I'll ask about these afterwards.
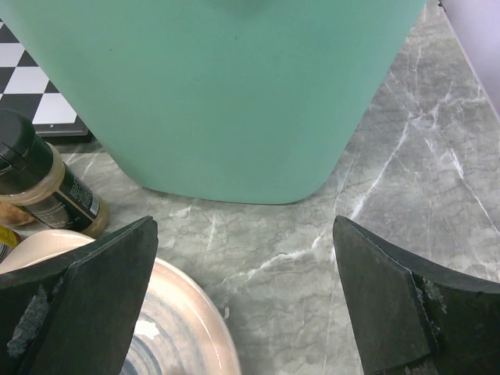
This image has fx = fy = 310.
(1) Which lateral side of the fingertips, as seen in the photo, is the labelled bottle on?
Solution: Left
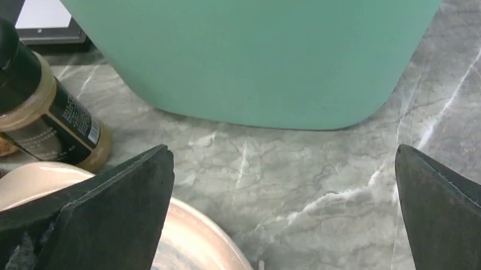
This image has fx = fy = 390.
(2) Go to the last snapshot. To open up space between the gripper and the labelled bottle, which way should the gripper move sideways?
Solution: Right
